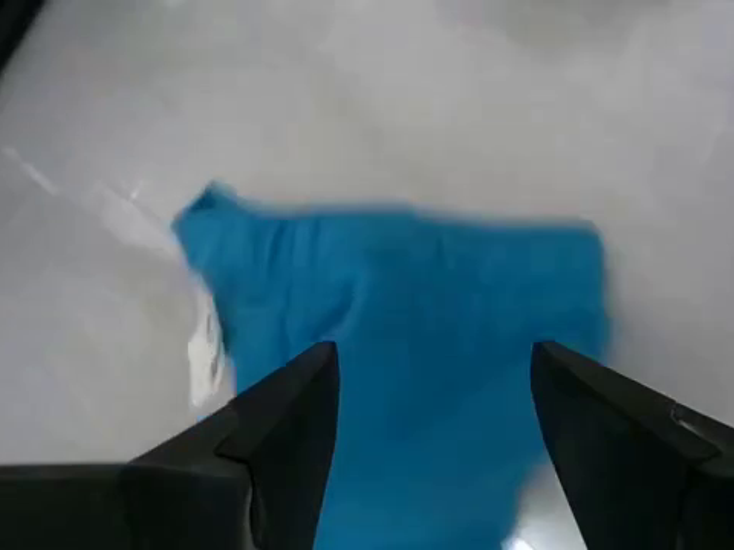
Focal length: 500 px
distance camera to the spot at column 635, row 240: 0.188 metres
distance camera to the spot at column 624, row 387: 0.079 metres
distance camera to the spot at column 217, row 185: 0.310 metres
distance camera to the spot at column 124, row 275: 0.328 metres
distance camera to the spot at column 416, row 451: 0.202 metres
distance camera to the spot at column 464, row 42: 0.257 metres
